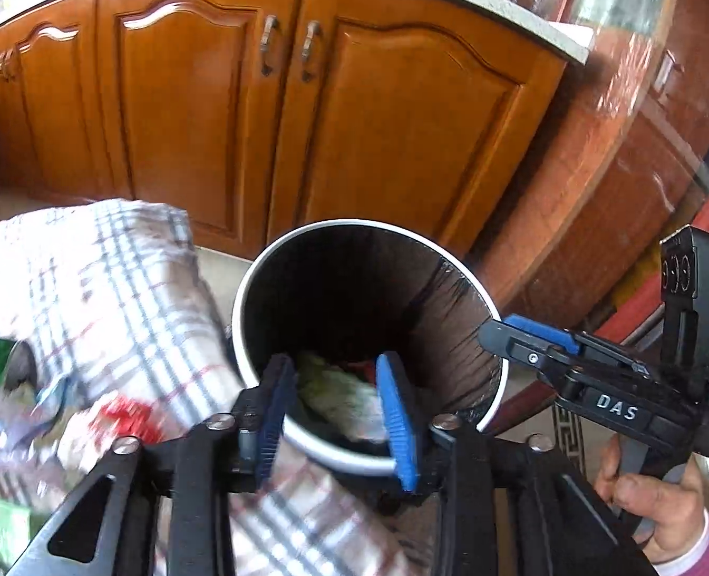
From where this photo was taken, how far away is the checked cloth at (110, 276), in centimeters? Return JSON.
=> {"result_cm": 19.2}
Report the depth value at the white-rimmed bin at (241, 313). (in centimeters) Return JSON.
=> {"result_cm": 19.4}
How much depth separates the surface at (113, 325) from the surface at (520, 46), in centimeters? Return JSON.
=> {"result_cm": 19.5}
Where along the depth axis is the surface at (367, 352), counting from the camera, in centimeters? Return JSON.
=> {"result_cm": 36.7}
